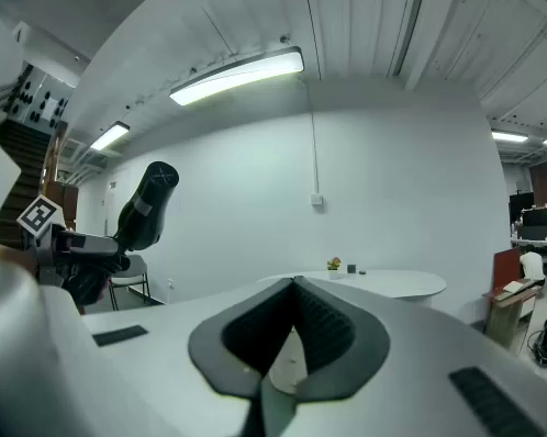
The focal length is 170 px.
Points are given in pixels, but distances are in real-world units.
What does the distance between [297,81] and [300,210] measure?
4.373ft

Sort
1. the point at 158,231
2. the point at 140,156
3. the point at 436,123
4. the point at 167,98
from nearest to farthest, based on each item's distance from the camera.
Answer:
the point at 158,231
the point at 436,123
the point at 167,98
the point at 140,156

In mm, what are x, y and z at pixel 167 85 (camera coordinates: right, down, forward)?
(-1191, -1376, 1309)

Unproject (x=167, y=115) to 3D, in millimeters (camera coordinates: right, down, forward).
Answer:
(-1488, -1340, 1835)

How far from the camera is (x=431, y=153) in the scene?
975mm

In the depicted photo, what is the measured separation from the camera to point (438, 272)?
957 millimetres

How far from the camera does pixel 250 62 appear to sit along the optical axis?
0.84 metres

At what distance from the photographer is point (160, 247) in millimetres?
1911

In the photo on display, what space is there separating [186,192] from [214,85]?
3.846ft

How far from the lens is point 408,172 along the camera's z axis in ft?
3.46

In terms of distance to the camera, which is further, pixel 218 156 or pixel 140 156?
pixel 140 156

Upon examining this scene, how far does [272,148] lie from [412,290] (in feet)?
4.84

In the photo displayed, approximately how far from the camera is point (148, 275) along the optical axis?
6.561 feet

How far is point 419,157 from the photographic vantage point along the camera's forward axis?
3.336 feet

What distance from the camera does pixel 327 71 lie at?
1.20 meters

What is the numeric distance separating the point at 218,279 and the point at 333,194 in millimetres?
1342

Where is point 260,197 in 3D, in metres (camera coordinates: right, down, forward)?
(-0.114, -0.189, 1.472)

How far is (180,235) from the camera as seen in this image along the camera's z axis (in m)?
1.79

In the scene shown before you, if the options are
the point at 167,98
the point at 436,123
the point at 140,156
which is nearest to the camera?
the point at 436,123

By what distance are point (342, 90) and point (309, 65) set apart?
1.330ft

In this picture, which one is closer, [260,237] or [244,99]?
[260,237]

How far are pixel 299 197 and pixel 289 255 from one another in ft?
1.61

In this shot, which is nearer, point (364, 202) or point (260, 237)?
point (364, 202)
